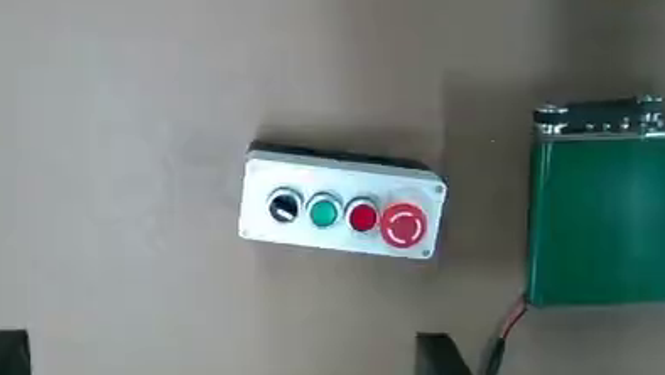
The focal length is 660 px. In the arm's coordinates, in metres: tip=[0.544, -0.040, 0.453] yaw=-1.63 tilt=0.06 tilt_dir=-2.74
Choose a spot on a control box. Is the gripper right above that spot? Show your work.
Control box: pixel (340, 201)
Where the gripper would land: (248, 97)
Offset right in the picture ≈ 0.077 m
Offset up in the picture ≈ -0.082 m
Picture right, in the arm's axes = (cos(yaw), sin(yaw)) = (cos(-1.63), sin(-1.63)) = (-0.059, -0.998)
Picture up, in the arm's axes = (-sin(yaw), cos(yaw)) = (0.998, -0.059)
Move = offset right * picture right + offset up * picture up = 0.077 * (-0.059, -0.998) + (-0.082) * (0.998, -0.059) = (-0.086, -0.072) m
New position = tip + move = (0.544, -0.040) + (-0.086, -0.072) = (0.458, -0.112) m
Length of the move = sqrt((-0.086)^2 + (-0.072)^2) = 0.112 m
Lined up (within 0.02 m)? 0.112 >= 0.02, so no
